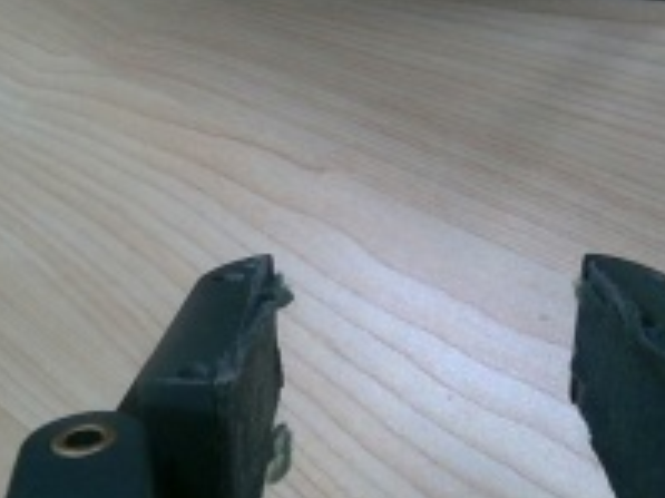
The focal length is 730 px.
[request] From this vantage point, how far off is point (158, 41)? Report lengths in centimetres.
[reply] 30.4
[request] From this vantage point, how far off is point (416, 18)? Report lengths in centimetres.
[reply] 25.3
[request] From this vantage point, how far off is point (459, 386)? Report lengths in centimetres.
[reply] 17.7
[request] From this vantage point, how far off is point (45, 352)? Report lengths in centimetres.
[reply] 23.6
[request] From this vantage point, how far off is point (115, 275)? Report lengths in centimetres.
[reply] 24.2
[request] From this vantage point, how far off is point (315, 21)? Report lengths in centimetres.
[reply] 27.2
